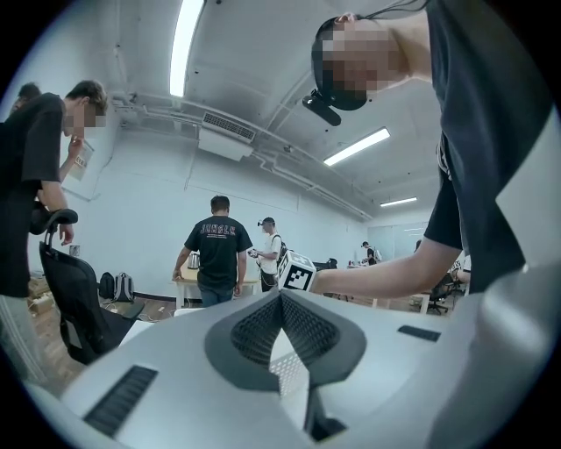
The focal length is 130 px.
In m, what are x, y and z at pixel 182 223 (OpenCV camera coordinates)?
(-1.797, -0.022, 2.118)

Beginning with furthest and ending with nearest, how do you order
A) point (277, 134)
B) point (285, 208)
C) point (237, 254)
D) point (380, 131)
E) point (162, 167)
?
point (285, 208), point (277, 134), point (162, 167), point (380, 131), point (237, 254)

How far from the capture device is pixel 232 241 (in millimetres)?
1045

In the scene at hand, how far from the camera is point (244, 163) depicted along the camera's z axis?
9.443 feet

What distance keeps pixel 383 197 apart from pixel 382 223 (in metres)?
1.136

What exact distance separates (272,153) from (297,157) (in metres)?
0.810

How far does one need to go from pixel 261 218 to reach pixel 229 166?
1.387 metres

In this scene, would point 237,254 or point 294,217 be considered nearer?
point 237,254

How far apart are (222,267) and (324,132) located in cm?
317.1

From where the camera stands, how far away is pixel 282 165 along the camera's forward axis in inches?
118.43

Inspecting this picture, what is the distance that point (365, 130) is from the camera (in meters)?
2.191

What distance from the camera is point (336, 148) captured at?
115.63 inches

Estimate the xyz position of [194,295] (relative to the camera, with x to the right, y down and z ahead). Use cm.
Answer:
(-163.8, 136.2, 207.7)

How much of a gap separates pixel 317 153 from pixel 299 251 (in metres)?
2.670

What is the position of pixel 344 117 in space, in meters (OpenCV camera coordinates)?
(1.254, -2.092, 2.009)

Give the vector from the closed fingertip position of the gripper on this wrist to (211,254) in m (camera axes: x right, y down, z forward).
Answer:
(-0.560, 0.191, 0.872)

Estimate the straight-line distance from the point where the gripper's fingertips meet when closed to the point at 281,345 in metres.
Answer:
0.413

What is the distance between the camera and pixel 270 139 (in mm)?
2623

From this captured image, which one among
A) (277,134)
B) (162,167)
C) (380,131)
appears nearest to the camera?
(380,131)

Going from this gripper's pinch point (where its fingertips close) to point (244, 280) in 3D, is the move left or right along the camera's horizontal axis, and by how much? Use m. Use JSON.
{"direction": "left", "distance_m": 0.463}

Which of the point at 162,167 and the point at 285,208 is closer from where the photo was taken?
the point at 162,167

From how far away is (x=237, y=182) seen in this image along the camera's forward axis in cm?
275.4

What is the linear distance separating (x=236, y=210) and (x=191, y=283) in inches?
68.96

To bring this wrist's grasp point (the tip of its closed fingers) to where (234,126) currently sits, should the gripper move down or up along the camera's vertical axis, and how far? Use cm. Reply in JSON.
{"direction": "up", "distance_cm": 167.1}

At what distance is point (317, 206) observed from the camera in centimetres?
402.5

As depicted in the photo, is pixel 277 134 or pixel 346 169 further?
pixel 346 169

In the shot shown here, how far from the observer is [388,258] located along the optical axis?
4203 millimetres
